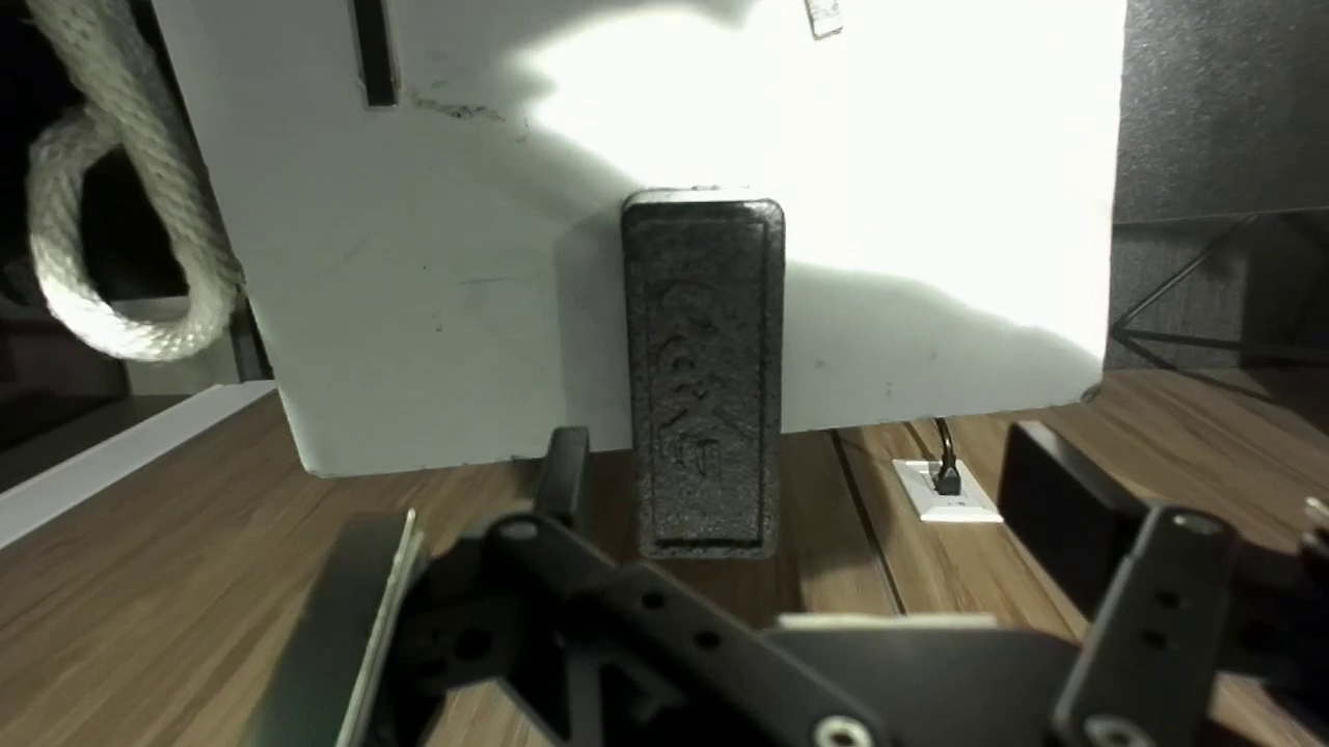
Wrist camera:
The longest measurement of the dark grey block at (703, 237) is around 119 mm.
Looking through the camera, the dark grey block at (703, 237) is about 224 mm away.
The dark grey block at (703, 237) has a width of 46 mm.
